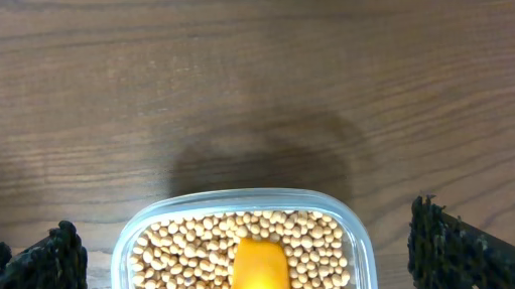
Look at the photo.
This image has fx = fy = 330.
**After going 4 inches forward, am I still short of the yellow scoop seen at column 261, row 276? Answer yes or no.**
No

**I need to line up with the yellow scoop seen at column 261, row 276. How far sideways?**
Right by 0.6 inches

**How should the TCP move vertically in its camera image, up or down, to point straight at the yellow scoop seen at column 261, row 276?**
Down

